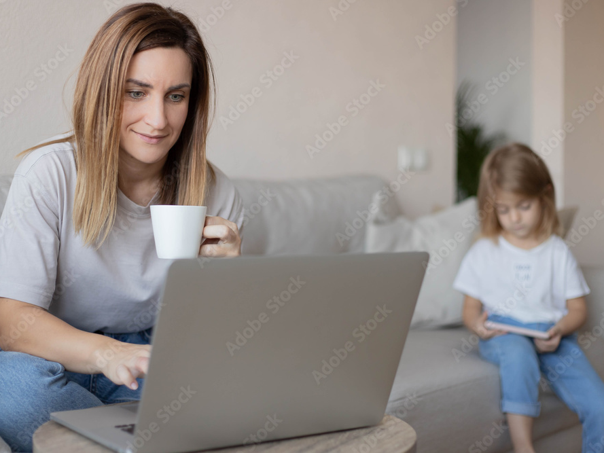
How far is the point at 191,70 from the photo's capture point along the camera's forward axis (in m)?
1.11

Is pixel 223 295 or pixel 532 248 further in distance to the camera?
pixel 532 248

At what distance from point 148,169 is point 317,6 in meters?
1.27

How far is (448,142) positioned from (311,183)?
0.97 meters

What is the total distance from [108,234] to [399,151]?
1.68 meters

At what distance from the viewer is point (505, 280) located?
6.03ft

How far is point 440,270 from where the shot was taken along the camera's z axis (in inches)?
79.9

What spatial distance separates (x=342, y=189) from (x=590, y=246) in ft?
7.36

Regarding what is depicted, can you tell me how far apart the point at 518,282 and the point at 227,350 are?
1404 millimetres

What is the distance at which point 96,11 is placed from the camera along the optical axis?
5.34ft

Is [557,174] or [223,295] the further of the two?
[557,174]

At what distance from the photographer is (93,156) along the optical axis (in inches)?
41.1

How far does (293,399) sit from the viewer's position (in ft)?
2.30

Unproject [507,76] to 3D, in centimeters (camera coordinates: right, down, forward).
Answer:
(135, -99, 392)

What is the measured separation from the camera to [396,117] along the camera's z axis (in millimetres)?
2501

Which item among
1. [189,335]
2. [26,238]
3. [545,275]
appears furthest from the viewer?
[545,275]

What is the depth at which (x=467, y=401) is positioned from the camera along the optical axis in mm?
1504

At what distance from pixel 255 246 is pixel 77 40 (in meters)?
0.75

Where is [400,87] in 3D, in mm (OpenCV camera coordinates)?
(415, -584, 2507)

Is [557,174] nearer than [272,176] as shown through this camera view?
No

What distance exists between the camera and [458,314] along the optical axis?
201cm

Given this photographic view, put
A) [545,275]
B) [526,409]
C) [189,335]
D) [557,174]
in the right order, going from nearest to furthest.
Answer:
[189,335] → [526,409] → [545,275] → [557,174]

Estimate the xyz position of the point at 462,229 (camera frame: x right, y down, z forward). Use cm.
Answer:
(56, 1, 209)
